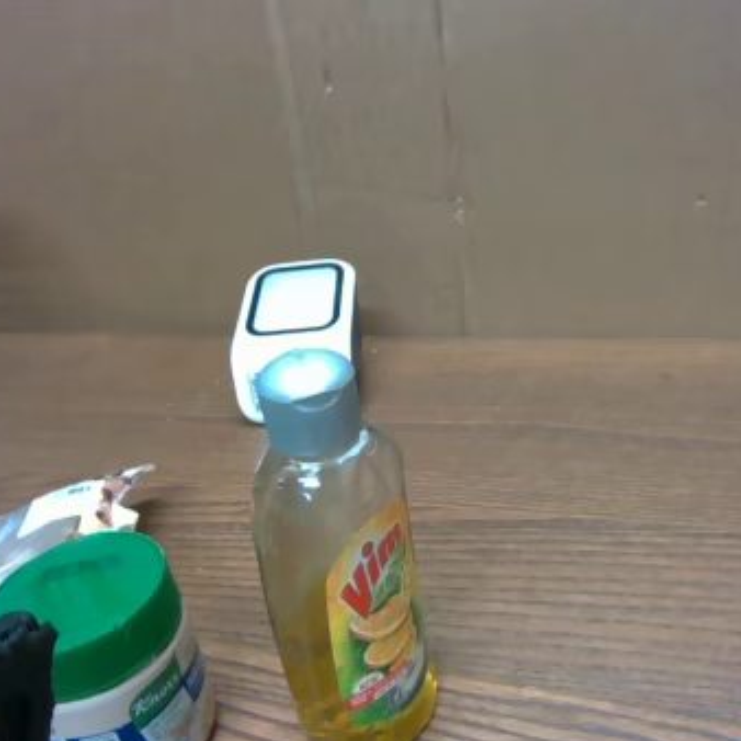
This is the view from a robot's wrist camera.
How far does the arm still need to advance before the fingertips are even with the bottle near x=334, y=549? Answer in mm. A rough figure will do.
113 mm
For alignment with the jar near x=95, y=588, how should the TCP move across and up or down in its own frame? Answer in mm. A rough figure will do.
121 mm to the left and 103 mm down
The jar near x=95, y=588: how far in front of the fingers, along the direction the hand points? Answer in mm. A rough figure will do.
134 mm
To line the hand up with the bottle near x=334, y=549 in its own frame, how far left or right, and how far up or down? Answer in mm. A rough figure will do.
29 mm to the left and 69 mm down
